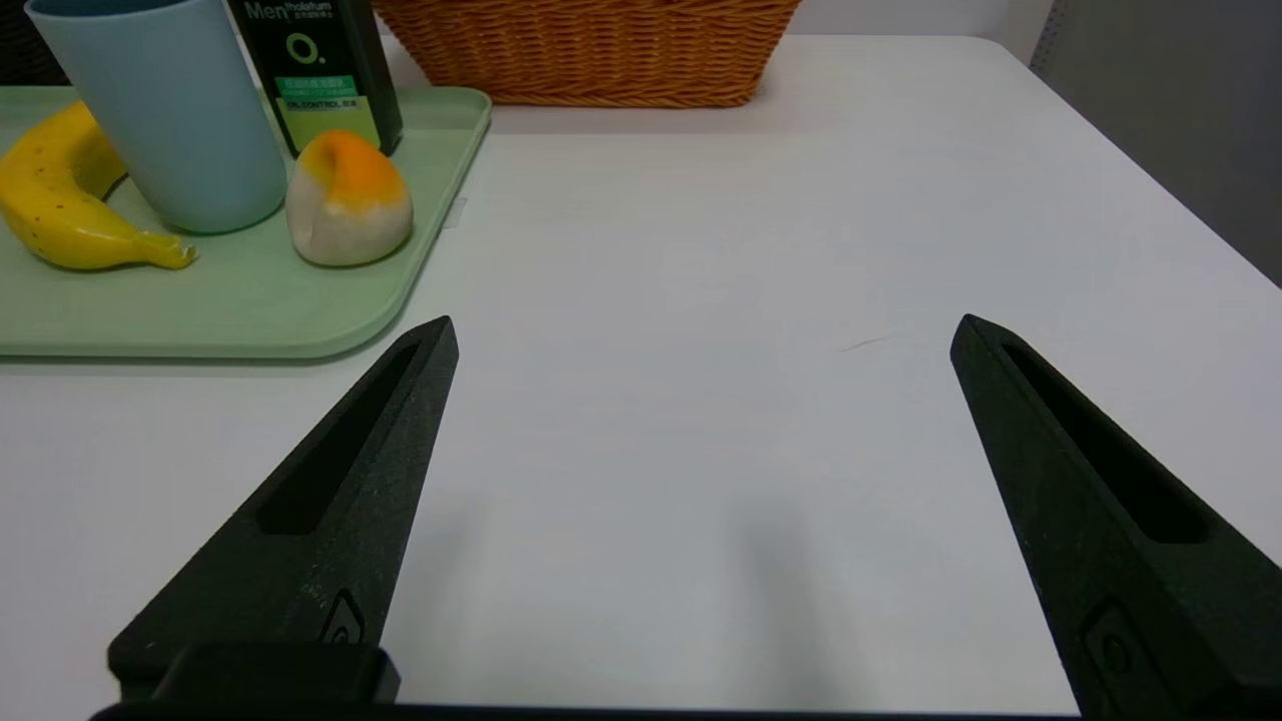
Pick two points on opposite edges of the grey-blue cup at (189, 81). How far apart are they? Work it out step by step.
Actual size ≈ 7.0 cm
Edge pixels: (105, 135), (239, 50)
Apparent size = √((239 - 105)² + (135 - 50)²) = 159 px
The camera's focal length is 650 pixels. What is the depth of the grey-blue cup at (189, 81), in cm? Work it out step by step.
Distance from the camera = focal length · actual size / apparent size = 650 · 7.0 / 159 = 28.6 cm
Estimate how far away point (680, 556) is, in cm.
20.3
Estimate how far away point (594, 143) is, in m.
0.41
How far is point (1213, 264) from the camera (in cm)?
31.5
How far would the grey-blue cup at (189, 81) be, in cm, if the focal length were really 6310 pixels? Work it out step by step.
Distance from the camera = focal length · actual size / apparent size = 6310 · 7.0 / 159 = 277.8 cm
